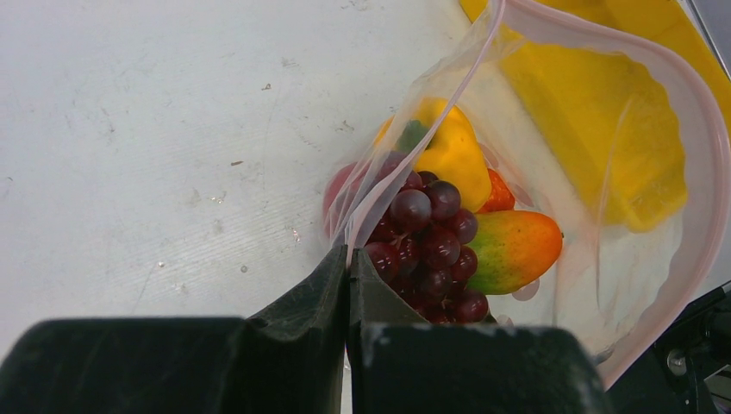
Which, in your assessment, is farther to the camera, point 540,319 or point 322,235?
point 540,319

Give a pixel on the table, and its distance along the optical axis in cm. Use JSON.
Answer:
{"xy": [156, 129], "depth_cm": 37.5}

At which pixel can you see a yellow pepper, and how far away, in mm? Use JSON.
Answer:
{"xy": [452, 151], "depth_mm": 228}

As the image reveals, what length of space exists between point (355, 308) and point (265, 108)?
1.177ft

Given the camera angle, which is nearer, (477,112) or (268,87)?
(268,87)

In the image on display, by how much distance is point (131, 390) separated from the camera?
0.096ft

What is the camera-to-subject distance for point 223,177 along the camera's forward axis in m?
0.382

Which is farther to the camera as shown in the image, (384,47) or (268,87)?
(384,47)

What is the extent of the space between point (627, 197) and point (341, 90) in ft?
1.136

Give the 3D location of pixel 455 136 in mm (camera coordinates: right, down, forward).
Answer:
(57, -46, 230)

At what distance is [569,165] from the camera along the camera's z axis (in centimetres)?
44.9

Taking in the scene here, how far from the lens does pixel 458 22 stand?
477 millimetres

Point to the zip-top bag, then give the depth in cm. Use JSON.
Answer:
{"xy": [621, 285], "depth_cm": 45.7}

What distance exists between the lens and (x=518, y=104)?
46.2 cm

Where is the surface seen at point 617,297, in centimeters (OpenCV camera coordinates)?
(31.3, 10.5, 45.4)

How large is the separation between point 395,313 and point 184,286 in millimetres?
332

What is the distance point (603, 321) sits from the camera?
446 mm

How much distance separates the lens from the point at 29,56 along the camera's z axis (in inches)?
14.21

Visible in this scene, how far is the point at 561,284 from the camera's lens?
444mm

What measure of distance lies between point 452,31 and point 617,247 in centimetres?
34.2
